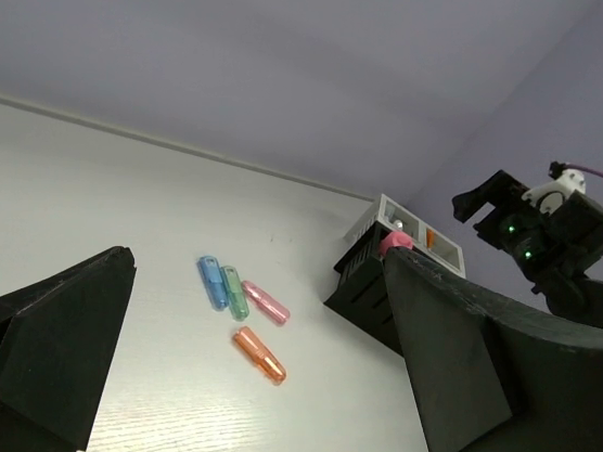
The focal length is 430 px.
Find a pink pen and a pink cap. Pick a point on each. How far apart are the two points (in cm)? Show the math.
Pink pen: pixel (265, 301), depth ≈ 61.2 cm
Pink cap: pixel (397, 239), depth ≈ 65.1 cm
Difference in the image plane ≈ 22.1 cm
Depth difference = 65.1 - 61.2 = 3.9 cm
Total distance = sqrt(difference in the image plane^2 + depth difference^2) = sqrt(22.1^2 + 3.9^2) = 22.4 cm
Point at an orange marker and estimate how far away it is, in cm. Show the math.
Location: (247, 341)
Edge pixels: (238, 330), (282, 379)
Apparent size = sqrt((282 - 238)^2 + (379 - 330)^2) = 66 px
True size ≈ 8.3 cm
Distance = focal length * true size / apparent size = 430 * 8.3 / 66 = 54.1 cm
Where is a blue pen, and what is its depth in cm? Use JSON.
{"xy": [209, 267], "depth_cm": 60.4}
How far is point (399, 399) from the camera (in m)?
0.63
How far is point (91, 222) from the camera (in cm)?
56.6
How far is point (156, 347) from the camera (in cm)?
48.5
